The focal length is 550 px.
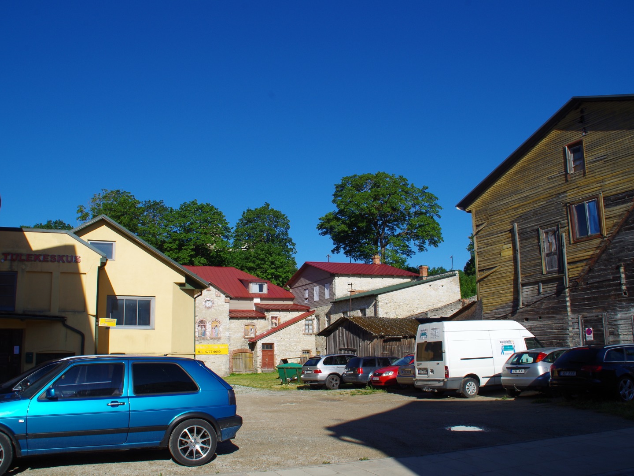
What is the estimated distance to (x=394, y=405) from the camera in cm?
1630

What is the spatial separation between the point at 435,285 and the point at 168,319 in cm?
2542

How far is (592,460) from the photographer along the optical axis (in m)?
8.21

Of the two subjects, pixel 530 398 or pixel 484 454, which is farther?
pixel 530 398

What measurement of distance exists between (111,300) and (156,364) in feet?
48.0

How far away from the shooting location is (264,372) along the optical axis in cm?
4266

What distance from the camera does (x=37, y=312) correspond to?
62.4 ft

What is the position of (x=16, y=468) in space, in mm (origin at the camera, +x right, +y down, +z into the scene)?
(-4085, 3133, 7334)

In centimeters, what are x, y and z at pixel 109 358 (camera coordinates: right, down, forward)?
(-307, 177, 800)

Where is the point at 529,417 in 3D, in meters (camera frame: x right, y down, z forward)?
(4.81, 4.06, 12.50)

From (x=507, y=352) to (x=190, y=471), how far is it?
46.4 feet

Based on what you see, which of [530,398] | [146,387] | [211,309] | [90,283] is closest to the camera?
[146,387]

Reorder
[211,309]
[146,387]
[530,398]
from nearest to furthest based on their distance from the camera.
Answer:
[146,387] < [530,398] < [211,309]

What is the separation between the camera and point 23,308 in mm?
18864

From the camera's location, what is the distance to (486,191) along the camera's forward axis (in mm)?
26455

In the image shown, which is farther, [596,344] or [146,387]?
[596,344]

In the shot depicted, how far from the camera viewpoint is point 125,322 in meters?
21.8

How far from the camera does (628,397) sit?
13.7m

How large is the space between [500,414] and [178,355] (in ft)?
45.1

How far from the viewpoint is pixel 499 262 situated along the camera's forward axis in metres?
25.2

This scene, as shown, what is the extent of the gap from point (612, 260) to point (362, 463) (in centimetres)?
1591

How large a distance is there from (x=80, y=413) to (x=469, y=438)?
6.68 meters
